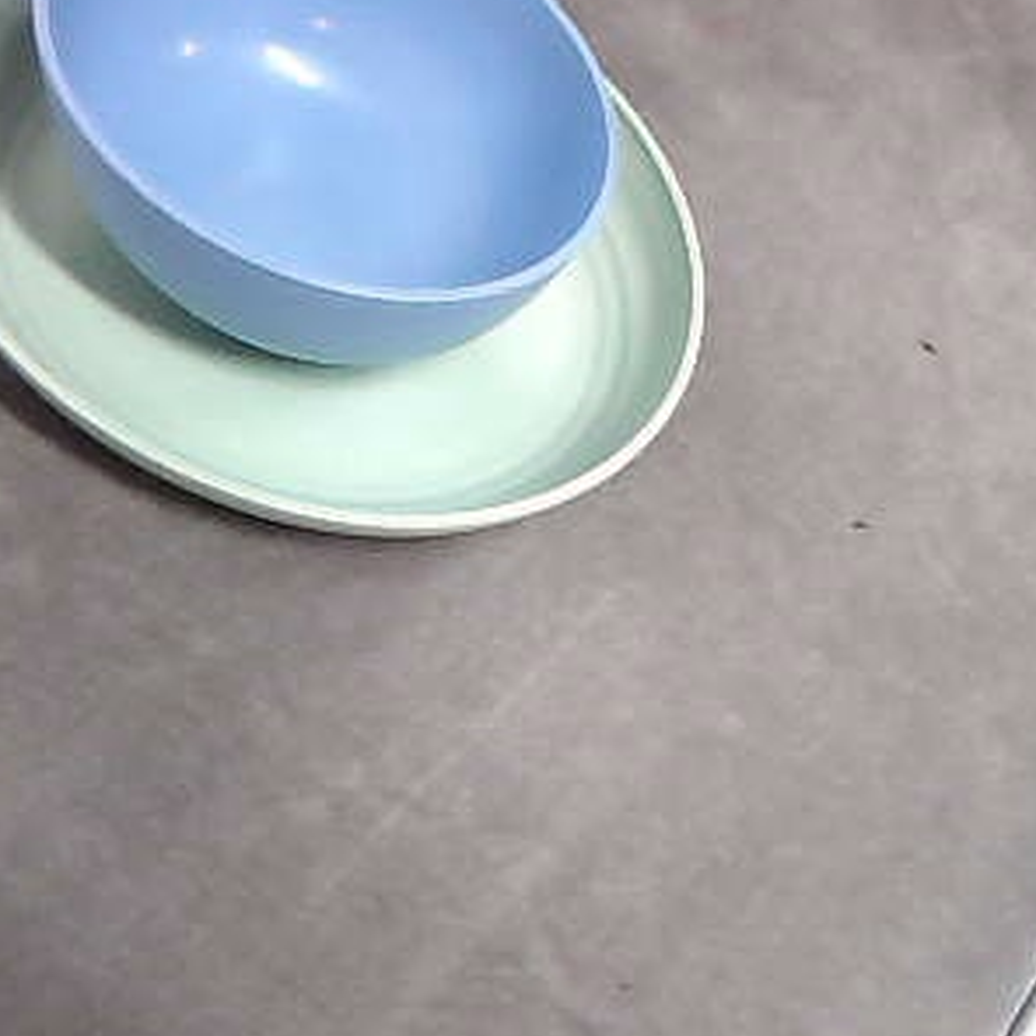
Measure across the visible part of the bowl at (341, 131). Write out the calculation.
Real size ≈ 13.7 cm
Edge pixels: (61, 126), (614, 126)
Apparent size = 614 - 61 = 553 px
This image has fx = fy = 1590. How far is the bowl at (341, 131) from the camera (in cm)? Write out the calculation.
Distance from the camera = focal length * real size / apparent size = 1590 * 13.7 / 553 = 39.4 cm
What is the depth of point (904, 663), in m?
0.435
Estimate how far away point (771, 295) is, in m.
0.483
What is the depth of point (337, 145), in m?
0.429
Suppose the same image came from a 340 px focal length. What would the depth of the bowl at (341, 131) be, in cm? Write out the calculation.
Distance from the camera = focal length * real size / apparent size = 340 * 13.7 / 553 = 8.4 cm
